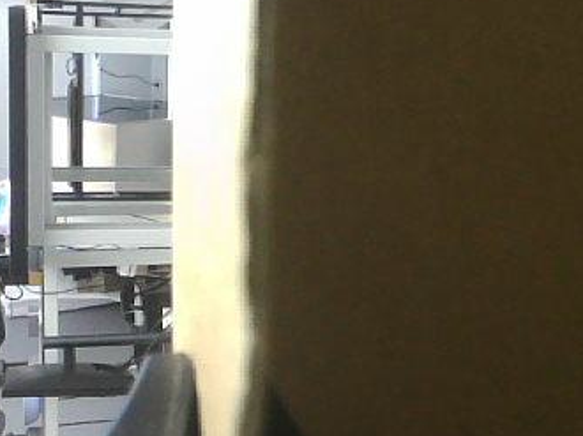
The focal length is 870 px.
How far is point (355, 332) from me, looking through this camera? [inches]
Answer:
Roughly 3.6 inches.
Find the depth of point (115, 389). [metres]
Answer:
Roughly 2.610 metres.
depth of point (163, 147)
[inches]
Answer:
Roughly 202.9 inches.
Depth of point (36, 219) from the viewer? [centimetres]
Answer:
Roughly 266.1 centimetres.
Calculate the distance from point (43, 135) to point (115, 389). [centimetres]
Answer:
Roughly 81.2 centimetres.
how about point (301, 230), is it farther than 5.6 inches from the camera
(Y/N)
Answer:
N.
